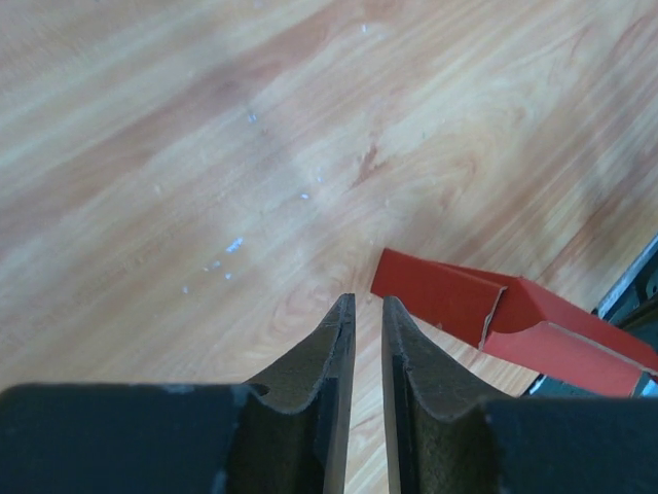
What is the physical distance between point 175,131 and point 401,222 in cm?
11.6

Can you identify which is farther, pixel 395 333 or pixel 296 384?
pixel 395 333

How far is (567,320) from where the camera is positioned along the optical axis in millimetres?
164

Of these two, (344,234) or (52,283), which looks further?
(344,234)

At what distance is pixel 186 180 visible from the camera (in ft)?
0.597

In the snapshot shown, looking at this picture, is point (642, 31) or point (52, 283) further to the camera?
point (642, 31)

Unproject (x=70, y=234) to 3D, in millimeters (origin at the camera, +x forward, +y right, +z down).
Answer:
(168, -92, -5)

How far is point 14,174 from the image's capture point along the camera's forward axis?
158 millimetres

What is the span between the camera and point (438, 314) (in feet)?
0.593

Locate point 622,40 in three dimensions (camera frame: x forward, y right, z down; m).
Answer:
(0.290, 0.204, -0.144)

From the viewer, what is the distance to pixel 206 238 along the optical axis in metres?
0.189

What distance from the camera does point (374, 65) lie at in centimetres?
21.0

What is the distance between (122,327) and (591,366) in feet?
0.646

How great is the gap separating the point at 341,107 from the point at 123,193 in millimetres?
99

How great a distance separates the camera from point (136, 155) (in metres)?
0.173

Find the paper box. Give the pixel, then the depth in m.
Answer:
(515,324), 0.156 m

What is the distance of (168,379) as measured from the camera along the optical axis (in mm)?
192

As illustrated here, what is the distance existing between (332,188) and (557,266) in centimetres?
18.4
